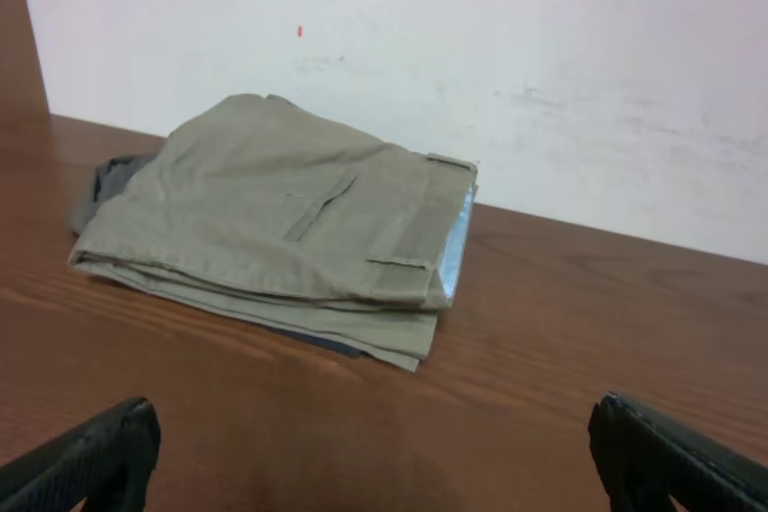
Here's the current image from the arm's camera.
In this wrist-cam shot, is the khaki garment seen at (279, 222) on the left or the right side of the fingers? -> left
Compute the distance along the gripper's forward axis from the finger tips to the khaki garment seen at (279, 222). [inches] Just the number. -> 10.8
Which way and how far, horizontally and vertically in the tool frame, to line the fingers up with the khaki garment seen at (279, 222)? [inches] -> 3.0 to the left; 2.6 down
